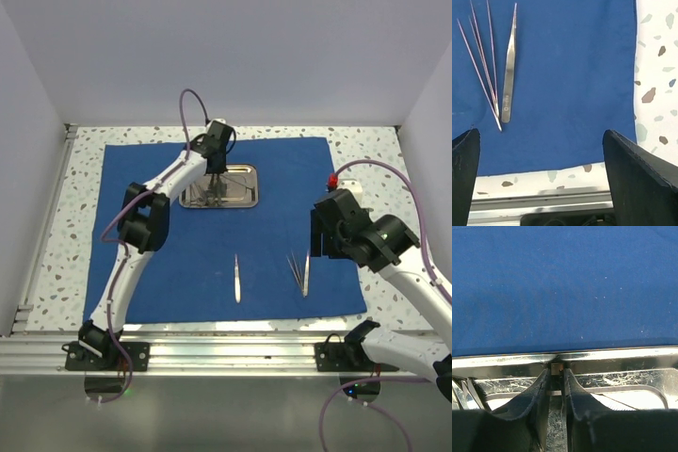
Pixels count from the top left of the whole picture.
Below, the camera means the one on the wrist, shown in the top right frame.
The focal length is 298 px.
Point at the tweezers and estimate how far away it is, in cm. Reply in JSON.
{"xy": [509, 63], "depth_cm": 32.5}
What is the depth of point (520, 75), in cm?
33.2
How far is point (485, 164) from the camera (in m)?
0.353
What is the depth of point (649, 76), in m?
0.350
